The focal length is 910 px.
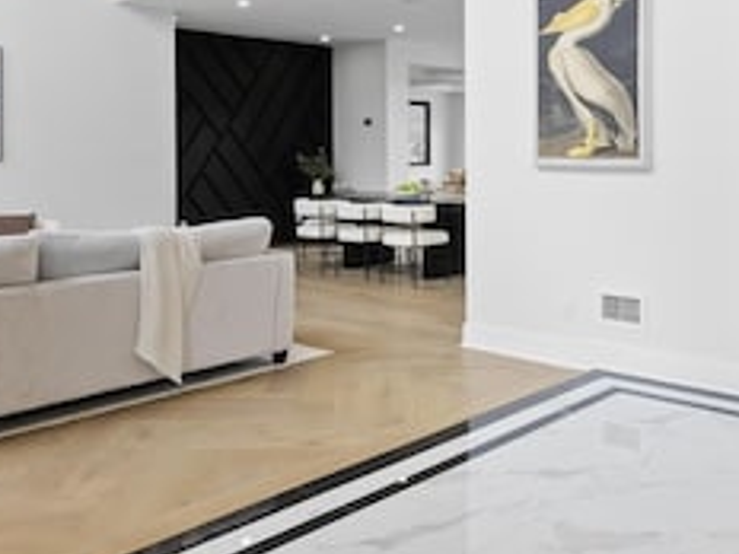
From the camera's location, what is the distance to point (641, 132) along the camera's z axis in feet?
14.6

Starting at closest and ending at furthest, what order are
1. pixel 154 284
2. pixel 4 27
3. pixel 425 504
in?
pixel 425 504 < pixel 154 284 < pixel 4 27

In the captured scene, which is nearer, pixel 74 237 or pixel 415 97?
pixel 74 237

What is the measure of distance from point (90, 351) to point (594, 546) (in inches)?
96.3

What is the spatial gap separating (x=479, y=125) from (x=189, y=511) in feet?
9.34

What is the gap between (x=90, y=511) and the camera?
3.25 m

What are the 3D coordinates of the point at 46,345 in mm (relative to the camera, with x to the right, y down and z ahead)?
(-1374, 264, 4131)

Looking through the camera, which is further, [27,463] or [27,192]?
[27,192]

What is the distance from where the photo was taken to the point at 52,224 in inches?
295

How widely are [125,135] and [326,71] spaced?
384 centimetres

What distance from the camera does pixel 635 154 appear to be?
177 inches

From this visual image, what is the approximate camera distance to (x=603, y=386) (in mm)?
4517

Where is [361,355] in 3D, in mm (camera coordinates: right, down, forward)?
(-27, 412, 5321)

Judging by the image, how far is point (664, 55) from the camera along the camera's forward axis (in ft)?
14.3

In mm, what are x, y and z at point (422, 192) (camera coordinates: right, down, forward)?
(547, -876, 9086)

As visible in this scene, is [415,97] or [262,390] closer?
[262,390]

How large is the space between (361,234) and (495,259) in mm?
3253

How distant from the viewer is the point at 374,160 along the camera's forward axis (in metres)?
11.4

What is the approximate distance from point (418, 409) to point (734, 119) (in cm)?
200

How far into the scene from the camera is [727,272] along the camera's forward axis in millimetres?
4294

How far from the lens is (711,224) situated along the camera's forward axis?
4310 millimetres

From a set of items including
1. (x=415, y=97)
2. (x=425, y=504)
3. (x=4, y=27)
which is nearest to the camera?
(x=425, y=504)

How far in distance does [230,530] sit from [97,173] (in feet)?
19.7
